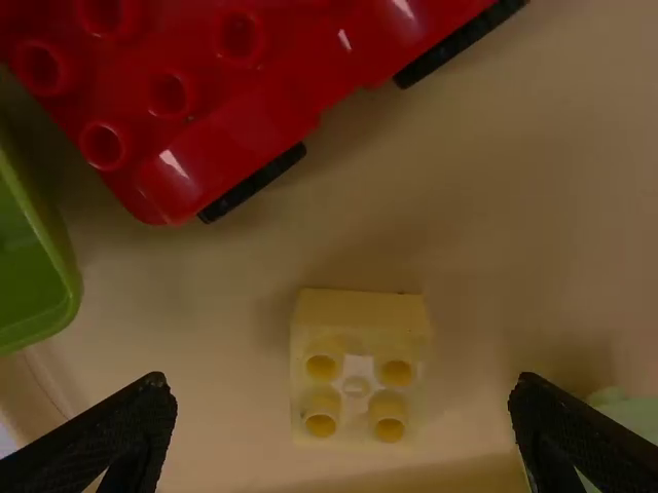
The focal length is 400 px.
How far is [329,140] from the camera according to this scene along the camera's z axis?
0.096m

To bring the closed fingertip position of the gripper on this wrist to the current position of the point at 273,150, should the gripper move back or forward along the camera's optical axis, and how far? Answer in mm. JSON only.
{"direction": "back", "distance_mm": 23}

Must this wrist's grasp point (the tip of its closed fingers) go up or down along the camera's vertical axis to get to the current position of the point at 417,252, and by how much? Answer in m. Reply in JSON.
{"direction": "up", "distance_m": 0.034}

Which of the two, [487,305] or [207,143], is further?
[487,305]

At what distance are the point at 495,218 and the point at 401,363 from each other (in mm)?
43

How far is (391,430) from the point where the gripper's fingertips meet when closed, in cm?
1.6

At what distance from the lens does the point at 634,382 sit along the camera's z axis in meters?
0.114

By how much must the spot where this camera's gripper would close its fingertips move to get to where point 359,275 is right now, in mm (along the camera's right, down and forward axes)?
(5, -28, 12)

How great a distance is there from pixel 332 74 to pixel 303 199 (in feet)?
0.122

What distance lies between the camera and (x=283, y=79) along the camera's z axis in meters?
0.069

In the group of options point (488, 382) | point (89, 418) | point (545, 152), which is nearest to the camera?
point (89, 418)

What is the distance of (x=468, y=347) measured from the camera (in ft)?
0.371

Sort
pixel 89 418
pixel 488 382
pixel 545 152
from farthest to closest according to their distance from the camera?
pixel 488 382 > pixel 545 152 > pixel 89 418

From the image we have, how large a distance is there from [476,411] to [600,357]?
0.038 metres

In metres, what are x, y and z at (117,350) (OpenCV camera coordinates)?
(-0.067, 0.030, 0.120)

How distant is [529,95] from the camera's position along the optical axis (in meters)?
0.090

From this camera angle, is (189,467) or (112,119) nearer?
(112,119)

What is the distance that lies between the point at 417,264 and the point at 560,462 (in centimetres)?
5.3

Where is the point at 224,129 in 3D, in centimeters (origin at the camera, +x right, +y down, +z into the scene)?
(-2.0, -2.1, 7.0)

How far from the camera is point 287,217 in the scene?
103mm

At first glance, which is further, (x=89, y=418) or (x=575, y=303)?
(x=575, y=303)

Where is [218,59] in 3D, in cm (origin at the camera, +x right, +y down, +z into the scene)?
(-2.1, -3.3, 6.9)

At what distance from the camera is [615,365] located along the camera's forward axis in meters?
0.112

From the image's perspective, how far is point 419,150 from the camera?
0.095m

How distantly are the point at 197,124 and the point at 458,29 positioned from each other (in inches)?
1.81

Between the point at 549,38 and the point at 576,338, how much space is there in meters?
0.077

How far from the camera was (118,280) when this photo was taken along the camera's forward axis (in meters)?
0.112
